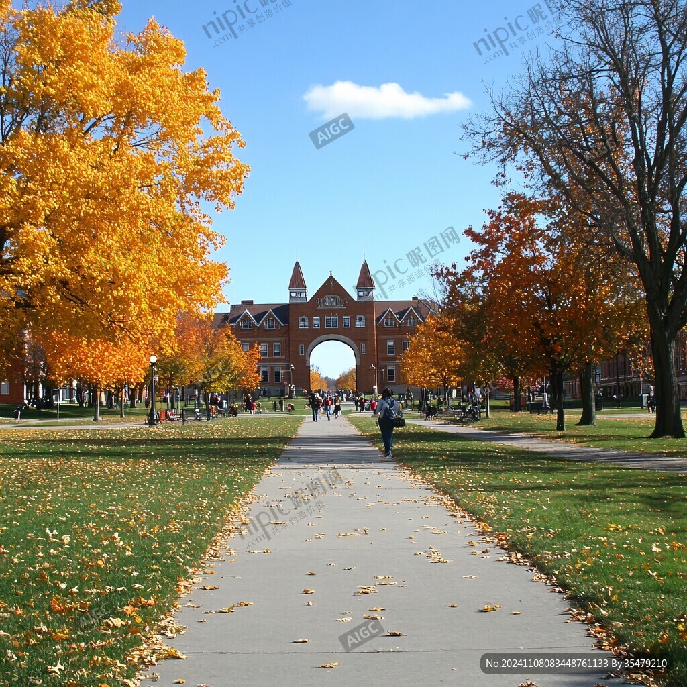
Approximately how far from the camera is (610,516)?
1110cm

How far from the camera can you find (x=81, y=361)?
35125mm

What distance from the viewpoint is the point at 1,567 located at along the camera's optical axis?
26.1 feet

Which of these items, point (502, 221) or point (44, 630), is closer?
point (44, 630)

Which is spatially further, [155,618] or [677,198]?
[677,198]

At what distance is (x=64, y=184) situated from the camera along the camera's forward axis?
819 inches

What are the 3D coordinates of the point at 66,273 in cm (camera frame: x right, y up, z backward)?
(-692, 175, -2073)

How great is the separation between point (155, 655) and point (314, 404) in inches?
1854

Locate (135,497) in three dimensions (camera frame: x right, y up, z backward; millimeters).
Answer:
(-3321, -2455, -13227)

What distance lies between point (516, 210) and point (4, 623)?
102 ft

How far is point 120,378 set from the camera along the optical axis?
4803cm

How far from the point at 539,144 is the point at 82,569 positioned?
23.8m

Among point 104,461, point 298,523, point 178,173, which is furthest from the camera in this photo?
point 178,173

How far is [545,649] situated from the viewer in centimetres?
556

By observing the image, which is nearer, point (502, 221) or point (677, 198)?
point (677, 198)

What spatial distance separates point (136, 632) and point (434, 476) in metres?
11.3

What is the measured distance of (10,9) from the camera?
23.7 m

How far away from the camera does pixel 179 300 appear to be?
23.8 metres

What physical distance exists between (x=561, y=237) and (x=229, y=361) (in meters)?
47.0

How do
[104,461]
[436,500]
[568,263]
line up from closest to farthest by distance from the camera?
[436,500] → [104,461] → [568,263]

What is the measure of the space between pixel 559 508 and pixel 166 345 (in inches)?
648

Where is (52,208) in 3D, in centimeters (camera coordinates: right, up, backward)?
(-726, 336, -2070)

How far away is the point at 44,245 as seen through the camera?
66.0 ft
